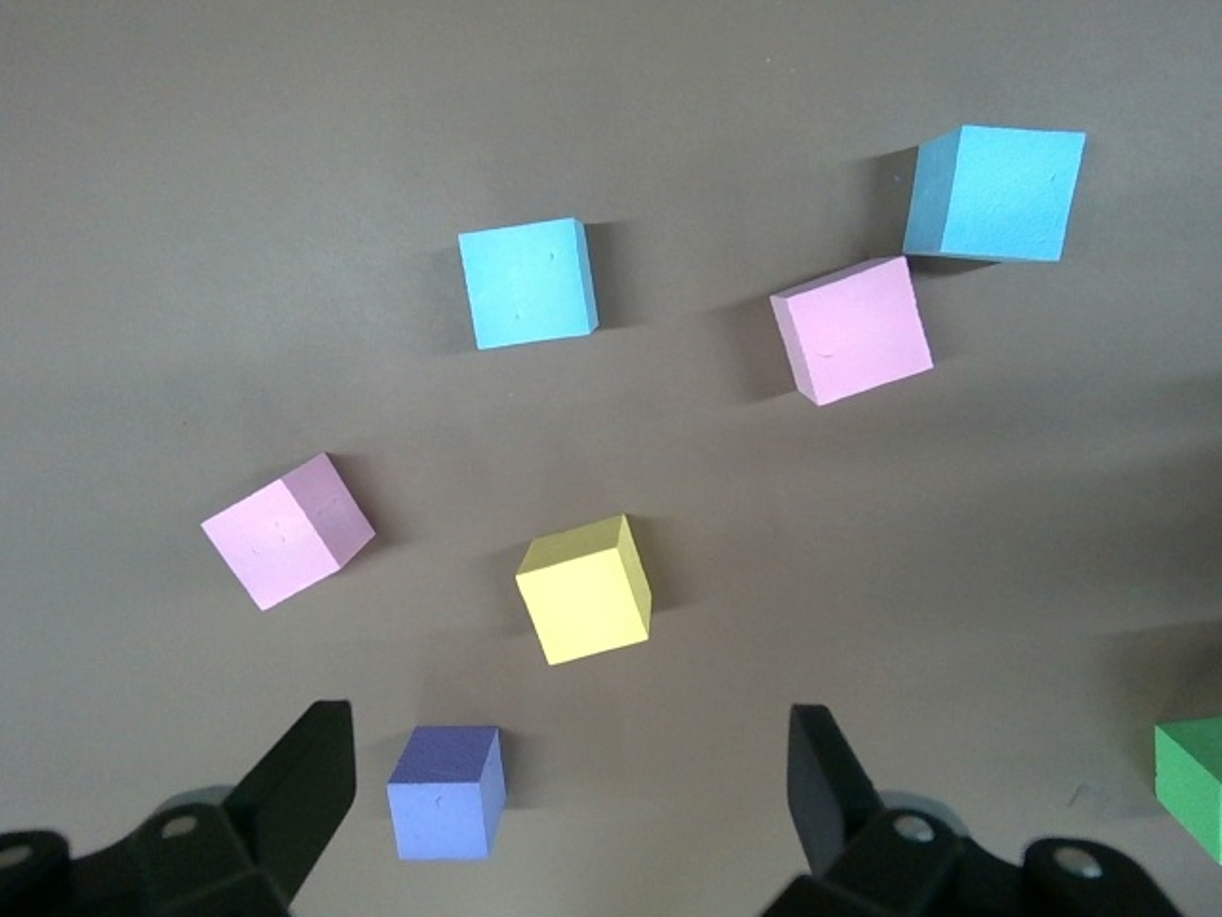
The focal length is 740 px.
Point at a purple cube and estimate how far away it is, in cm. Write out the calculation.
Pixel: (445, 791)
Edges: (388, 793), (505, 793)
Apparent span = 505 - 388 = 117 px
Real span ≈ 8.0 cm
Depth = focal length * real span / apparent span = 740 * 8.0 / 117 = 50.6 cm
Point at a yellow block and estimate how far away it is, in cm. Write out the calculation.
Pixel: (585, 589)
Edges: (567, 531), (603, 652)
Apparent span = sqrt((603 - 567)^2 + (652 - 531)^2) = 126 px
Real span ≈ 7.7 cm
Depth = focal length * real span / apparent span = 740 * 7.7 / 126 = 45.2 cm
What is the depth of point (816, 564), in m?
0.48
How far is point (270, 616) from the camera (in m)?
0.51
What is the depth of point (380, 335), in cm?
45.3
